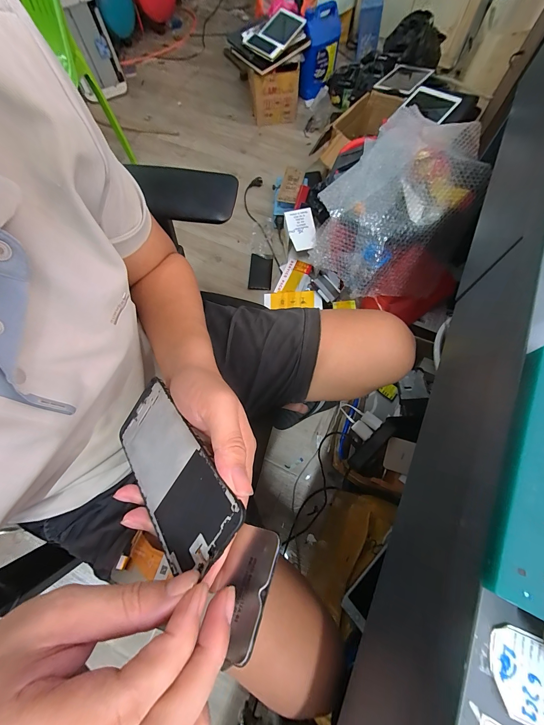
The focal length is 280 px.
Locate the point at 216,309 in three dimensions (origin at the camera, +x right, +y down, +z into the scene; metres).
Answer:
(-0.090, -0.084, 0.461)

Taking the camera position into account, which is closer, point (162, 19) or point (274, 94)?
point (274, 94)

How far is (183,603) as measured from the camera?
5.52 inches

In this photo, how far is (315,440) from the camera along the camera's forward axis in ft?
2.95

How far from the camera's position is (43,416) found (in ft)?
0.78

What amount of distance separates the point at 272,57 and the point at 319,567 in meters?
1.94

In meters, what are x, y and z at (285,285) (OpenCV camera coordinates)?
(0.051, -0.289, 1.095)

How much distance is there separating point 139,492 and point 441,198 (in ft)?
2.86

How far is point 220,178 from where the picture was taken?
428 millimetres

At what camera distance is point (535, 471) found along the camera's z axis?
0.17 meters

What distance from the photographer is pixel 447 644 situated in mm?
434

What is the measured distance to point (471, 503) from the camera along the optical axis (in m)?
0.53

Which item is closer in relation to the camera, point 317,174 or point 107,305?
point 107,305

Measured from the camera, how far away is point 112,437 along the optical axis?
0.32 meters

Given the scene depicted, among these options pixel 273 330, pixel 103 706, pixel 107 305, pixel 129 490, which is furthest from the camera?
pixel 273 330

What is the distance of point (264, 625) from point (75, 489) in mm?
276

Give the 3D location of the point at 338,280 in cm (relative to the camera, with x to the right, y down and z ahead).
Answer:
(24.2, -29.8, 105.2)

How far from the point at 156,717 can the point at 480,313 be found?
77.6 cm

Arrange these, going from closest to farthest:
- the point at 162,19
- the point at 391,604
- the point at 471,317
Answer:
the point at 391,604 → the point at 471,317 → the point at 162,19

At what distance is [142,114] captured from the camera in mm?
1484

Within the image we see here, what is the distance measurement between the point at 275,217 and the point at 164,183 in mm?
855

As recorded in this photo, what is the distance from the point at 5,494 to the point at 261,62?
174.3cm

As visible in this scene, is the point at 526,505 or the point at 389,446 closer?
the point at 526,505
